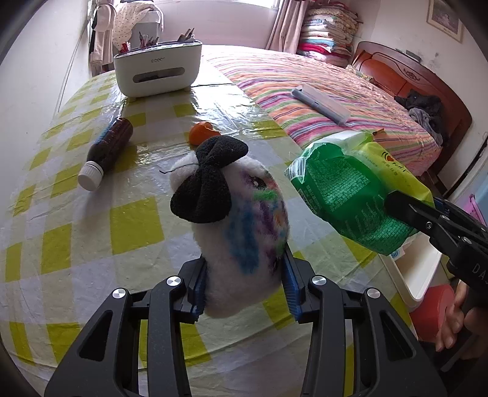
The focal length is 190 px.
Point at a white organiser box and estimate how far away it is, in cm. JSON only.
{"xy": [158, 70], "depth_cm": 29.1}
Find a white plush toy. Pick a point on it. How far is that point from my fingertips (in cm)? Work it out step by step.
Where the fingertips would meet: pixel (244, 249), depth ≈ 13.1 cm
White plush toy: pixel (241, 228), depth ≈ 8.7 cm
Forward = object depth − fingertip depth = 8.7 − 13.1 = -4.4 cm
Right of the fingertips ≈ -0.1 cm
Down from the fingertips ≈ -2.2 cm
Total distance = √(forward² + right² + down²) = √((-4.4)² + (-0.1)² + (-2.2)²) = 4.9 cm
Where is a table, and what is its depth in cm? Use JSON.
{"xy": [133, 219], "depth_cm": 16.7}
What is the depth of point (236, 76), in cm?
51.6
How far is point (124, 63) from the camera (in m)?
0.242
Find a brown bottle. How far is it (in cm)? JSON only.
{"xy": [107, 150], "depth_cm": 17.9}
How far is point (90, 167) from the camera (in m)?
0.157
